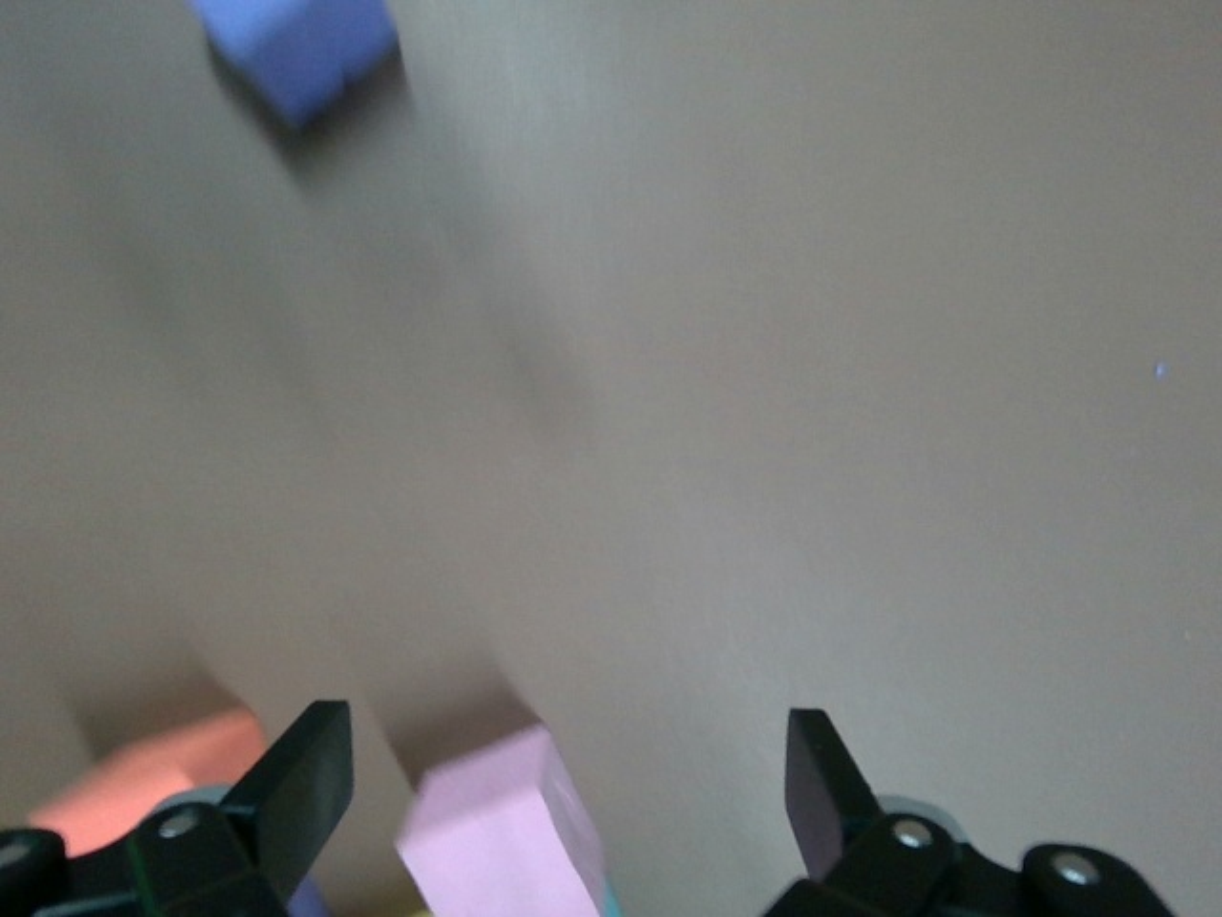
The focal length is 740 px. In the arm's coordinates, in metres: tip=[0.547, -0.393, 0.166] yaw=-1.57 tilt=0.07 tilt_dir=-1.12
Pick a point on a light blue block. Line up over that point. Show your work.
Light blue block: at (298, 48)
Spot straight below the gripper: (570, 584)
Error right in the image ≈ -0.097 m
Error up in the image ≈ 0.216 m
Image right, in the arm's axes = (cos(yaw), sin(yaw)) = (cos(-1.57), sin(-1.57)) = (0.001, -1.000)
Image up, in the arm's axes = (-sin(yaw), cos(yaw)) = (1.000, 0.001)
Move = error right × image right + error up × image up = -0.097 × (0.001, -1.000) + 0.216 × (1.000, 0.001) = (0.216, 0.097) m
Goal = tip + move = (0.547, -0.393) + (0.216, 0.097) = (0.763, -0.296) m
Distance to move = √(0.216² + 0.097²) = 0.237 m
Lined up to begin with (within 0.02 m)? 0.237 ≥ 0.02, so no
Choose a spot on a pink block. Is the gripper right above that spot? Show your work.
Pink block: at (499, 841)
Spot straight below the gripper: (570, 584)
Error right in the image ≈ -0.029 m
Error up in the image ≈ -0.084 m
Image right, in the arm's axes = (cos(yaw), sin(yaw)) = (cos(-1.57), sin(-1.57)) = (0.001, -1.000)
Image up, in the arm's axes = (-sin(yaw), cos(yaw)) = (1.000, 0.001)
Move = error right × image right + error up × image up = -0.029 × (0.001, -1.000) + (-0.084) × (1.000, 0.001) = (-0.084, 0.029) m
Goal = tip + move = (0.547, -0.393) + (-0.084, 0.029) = (0.463, -0.364) m
Distance to move = √((-0.084)² + 0.029²) = 0.089 m
Lined up (within 0.02 m)? 0.089 ≥ 0.02, so no
